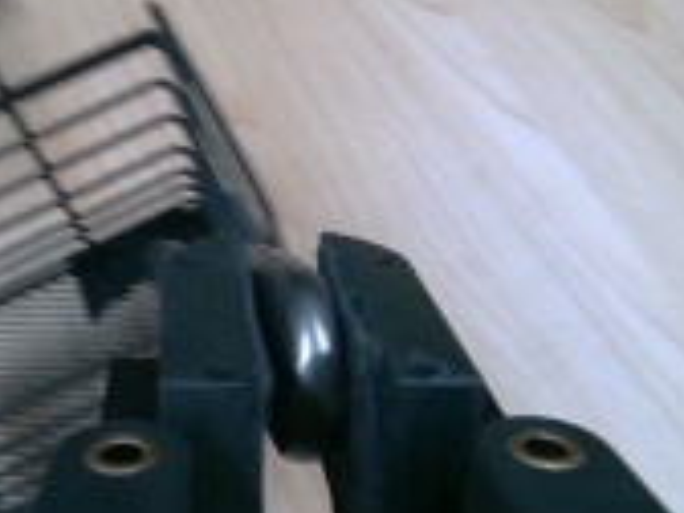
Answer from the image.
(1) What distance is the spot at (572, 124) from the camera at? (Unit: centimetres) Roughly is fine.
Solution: 36 centimetres
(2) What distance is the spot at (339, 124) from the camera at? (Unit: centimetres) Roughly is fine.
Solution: 36 centimetres
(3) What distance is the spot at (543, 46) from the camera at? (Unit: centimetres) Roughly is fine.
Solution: 37 centimetres
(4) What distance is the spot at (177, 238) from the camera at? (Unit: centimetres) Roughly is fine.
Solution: 29 centimetres
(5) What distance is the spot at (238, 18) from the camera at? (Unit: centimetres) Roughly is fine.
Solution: 38 centimetres
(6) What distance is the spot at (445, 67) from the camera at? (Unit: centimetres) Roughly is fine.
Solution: 37 centimetres
